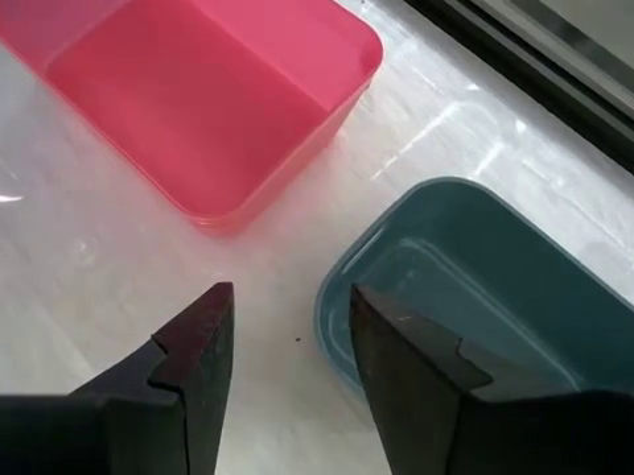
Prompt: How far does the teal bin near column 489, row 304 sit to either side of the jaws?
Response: Close to 11.1 cm right.

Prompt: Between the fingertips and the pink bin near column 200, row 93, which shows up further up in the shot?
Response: The pink bin near column 200, row 93 is further up in the shot.

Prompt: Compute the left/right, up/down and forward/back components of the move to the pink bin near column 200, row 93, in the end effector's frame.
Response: Shift 5.0 cm left, 4.5 cm up and 18.4 cm forward.

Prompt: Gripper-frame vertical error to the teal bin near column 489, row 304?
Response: Move the gripper 5.9 cm down.

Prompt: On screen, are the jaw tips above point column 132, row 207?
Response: No.

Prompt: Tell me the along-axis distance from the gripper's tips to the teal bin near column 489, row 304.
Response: 10.6 cm from the fingertips.

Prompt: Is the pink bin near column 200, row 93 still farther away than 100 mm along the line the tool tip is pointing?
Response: Yes.

